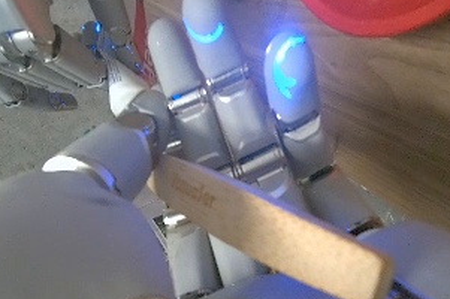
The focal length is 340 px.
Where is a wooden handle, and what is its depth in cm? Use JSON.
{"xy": [302, 248], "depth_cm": 7.7}
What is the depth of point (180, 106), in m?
0.122
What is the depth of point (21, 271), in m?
0.046
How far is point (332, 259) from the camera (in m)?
0.072
